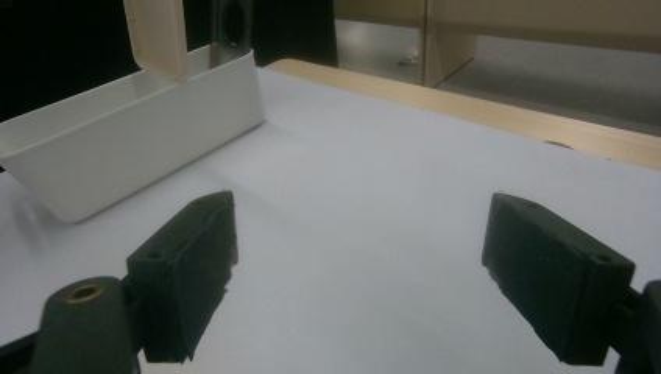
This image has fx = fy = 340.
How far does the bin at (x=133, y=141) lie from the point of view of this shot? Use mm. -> 354 mm
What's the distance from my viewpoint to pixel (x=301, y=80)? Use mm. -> 559 mm
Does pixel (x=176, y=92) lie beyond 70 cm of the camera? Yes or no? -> no
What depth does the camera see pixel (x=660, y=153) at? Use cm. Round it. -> 34 cm
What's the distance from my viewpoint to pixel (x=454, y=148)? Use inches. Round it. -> 14 in
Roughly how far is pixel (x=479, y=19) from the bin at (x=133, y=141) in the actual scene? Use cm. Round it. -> 164 cm
